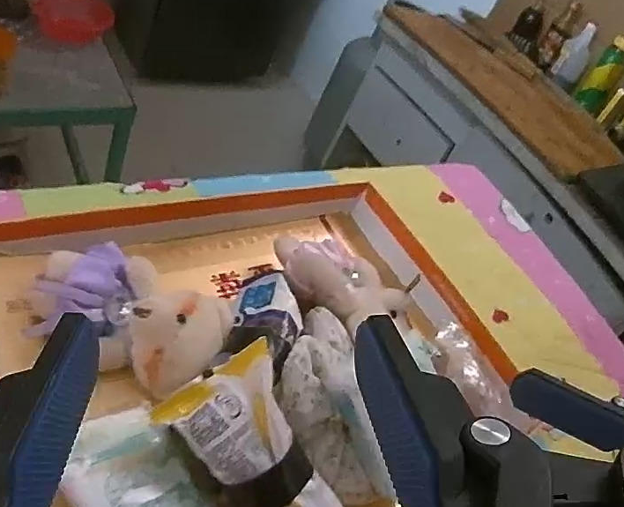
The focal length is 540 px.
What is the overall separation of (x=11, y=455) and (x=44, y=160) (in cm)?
155.7

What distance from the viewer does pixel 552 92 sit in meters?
1.232

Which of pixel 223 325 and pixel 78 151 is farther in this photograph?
pixel 78 151

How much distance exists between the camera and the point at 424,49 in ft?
3.580

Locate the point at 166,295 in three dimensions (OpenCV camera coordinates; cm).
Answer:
(-7.4, 2.2, 27.0)

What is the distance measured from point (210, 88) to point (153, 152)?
1.733ft

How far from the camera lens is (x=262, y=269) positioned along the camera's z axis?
1.184 feet

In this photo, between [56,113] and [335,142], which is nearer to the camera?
[56,113]

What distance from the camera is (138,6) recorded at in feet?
5.953

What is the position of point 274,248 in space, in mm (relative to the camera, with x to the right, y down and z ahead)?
(-24, -3, 350)

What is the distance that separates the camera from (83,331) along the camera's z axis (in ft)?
0.348

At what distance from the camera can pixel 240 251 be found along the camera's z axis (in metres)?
0.363

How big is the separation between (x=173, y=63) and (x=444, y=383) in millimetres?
2058

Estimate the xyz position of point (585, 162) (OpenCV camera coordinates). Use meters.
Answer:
(0.559, -0.163, 0.992)

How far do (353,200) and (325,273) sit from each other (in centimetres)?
12.2

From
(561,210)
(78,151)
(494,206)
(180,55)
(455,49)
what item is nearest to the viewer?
(494,206)

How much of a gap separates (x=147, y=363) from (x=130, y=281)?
4.5 cm

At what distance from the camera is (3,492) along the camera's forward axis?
65 millimetres

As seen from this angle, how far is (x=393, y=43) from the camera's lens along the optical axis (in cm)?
119.3

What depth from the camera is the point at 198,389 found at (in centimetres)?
22.2

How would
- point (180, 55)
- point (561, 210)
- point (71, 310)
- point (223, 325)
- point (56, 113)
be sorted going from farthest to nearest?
point (180, 55)
point (561, 210)
point (56, 113)
point (223, 325)
point (71, 310)

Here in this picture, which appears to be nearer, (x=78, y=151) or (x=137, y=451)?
(x=137, y=451)

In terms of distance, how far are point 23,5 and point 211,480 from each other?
111.1 centimetres
